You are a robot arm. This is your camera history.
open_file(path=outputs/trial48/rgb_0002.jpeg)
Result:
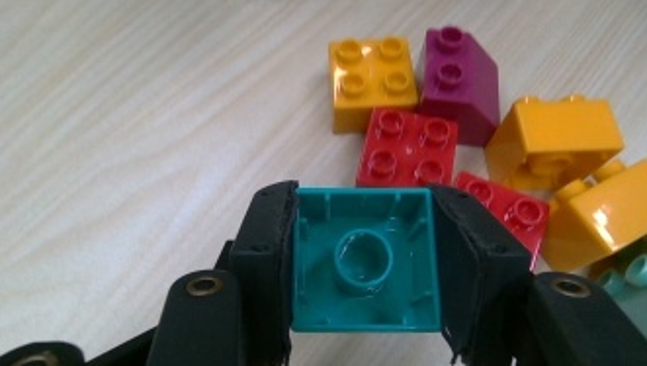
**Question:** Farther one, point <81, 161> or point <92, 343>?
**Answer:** point <81, 161>

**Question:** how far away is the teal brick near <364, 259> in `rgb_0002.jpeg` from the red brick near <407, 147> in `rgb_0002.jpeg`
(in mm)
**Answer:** 63

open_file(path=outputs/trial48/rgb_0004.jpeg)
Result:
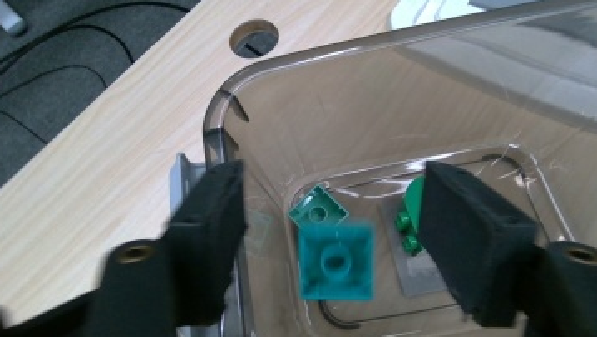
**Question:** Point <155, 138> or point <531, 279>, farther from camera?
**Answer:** point <155, 138>

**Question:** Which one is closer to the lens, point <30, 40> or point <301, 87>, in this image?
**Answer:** point <301, 87>

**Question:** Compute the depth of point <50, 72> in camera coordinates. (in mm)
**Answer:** 1239

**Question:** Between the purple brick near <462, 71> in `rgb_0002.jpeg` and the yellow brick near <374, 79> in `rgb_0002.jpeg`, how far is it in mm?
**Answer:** 33

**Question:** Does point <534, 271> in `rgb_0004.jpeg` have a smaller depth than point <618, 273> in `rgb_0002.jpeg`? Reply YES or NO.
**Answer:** YES

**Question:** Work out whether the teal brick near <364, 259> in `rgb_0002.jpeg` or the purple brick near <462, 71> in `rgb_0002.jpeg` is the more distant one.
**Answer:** purple brick

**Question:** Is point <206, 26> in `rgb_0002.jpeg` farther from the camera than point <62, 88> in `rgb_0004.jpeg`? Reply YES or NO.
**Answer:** NO

